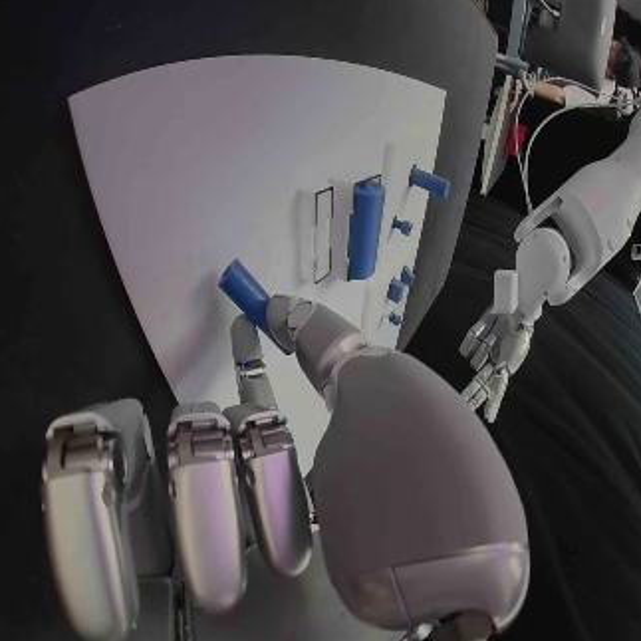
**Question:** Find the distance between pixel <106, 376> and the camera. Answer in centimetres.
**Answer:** 10.0 centimeters from the camera.

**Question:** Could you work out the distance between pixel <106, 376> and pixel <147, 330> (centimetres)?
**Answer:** Roughly 2.7 centimeters.

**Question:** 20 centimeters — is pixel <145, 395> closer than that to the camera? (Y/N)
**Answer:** Y

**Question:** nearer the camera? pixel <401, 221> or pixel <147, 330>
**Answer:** Pixel <147, 330> is closer to the camera.

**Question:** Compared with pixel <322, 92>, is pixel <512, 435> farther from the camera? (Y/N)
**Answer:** Y

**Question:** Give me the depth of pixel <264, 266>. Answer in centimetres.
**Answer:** The camera is 16.6 centimeters from pixel <264, 266>.

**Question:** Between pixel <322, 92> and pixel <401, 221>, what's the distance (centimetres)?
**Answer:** 15.8 centimeters

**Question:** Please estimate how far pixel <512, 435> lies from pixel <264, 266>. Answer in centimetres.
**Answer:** My estimate is 96.3 centimeters.

